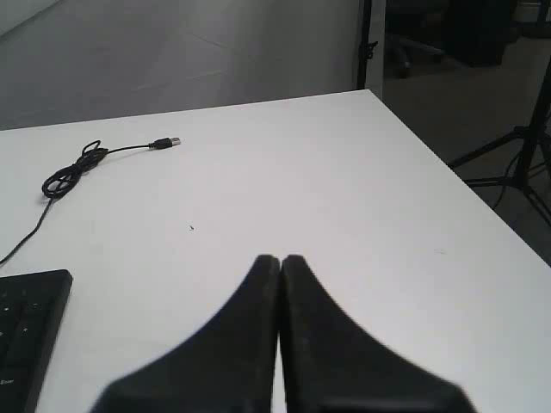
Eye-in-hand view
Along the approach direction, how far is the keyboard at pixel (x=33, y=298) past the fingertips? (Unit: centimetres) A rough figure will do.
Approximately 18 centimeters
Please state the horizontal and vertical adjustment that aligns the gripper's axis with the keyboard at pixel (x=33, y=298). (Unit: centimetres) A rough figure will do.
Left: 18 centimeters, then down: 12 centimeters
